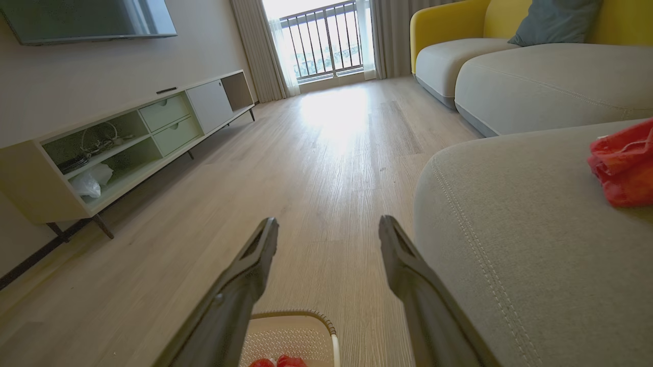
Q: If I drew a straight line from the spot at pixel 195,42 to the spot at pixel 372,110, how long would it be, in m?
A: I'd say 1.747 m.
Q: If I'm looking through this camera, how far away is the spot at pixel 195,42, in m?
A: Looks like 2.293 m.
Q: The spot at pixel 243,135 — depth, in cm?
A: Looks like 218.9 cm.
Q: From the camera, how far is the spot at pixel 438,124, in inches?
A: I'd say 58.4 in.
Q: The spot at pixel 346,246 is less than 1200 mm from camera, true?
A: Yes
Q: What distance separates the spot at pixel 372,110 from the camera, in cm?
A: Maybe 200.6 cm.
